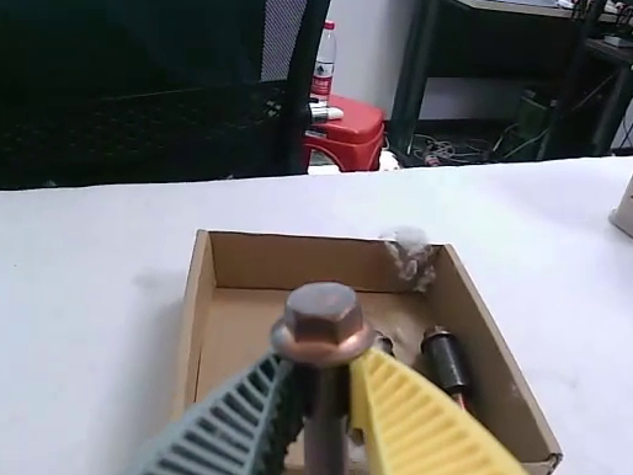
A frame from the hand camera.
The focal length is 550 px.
Is the surface at (565,342) more than 30 in from where the picture was taken? Return a boolean.
False

What is the true 3D distance from the copper bolt near (322,320) to the surface at (129,37)? Tell me briefly.
The distance is about 25.2 in.

Which one is closer to the lens, the copper bolt near (322,320) or the surface at (382,212), in this image? Tell me briefly.
The nearer one is the copper bolt near (322,320).

How far does the camera sit from the surface at (537,22)? Tell me briefly.
I'd say 84.3 in.

I need to know which is nearer the camera, the surface at (118,20) or the surface at (546,55). Tell me briefly.
Pretty sure it's the surface at (118,20).

Is the surface at (333,417) more in the foreground than the surface at (129,37)? Return a boolean.
True

How far is the surface at (537,22) away from the surface at (546,55)? Tell me briefly.
Just about 6.0 in.

